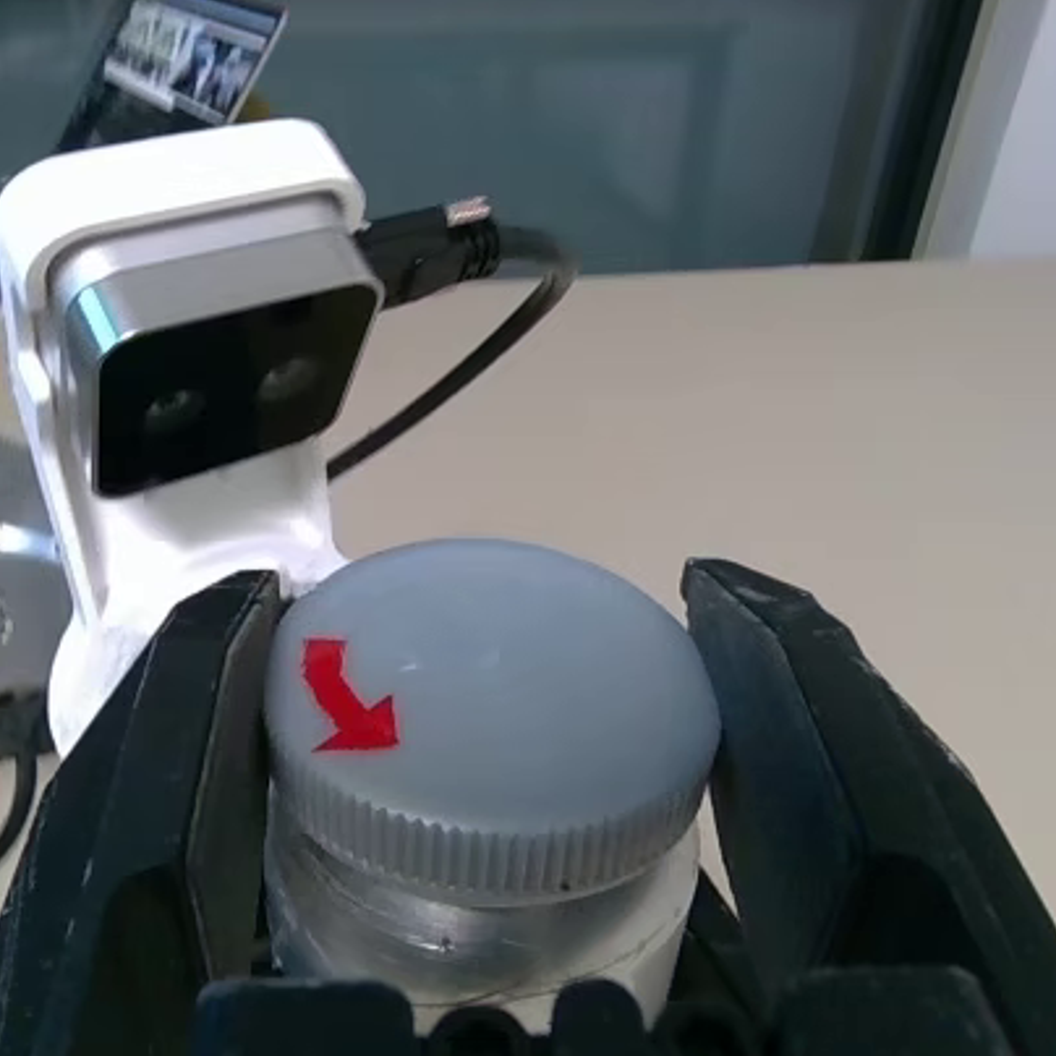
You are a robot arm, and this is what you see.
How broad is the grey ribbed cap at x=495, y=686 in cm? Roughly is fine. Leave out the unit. 5
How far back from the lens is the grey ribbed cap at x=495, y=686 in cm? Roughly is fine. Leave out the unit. 11
